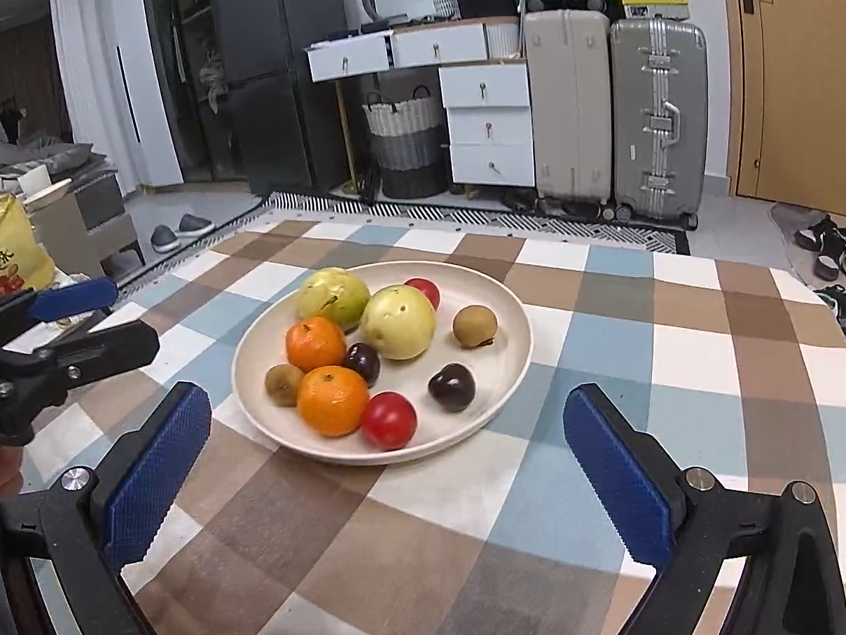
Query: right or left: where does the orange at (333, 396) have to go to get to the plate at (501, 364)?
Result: Right.
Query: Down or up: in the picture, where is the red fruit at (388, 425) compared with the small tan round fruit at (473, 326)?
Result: Down.
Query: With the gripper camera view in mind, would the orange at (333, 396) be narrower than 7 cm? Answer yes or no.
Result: Yes.
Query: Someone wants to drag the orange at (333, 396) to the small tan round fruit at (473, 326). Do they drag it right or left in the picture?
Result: Right.
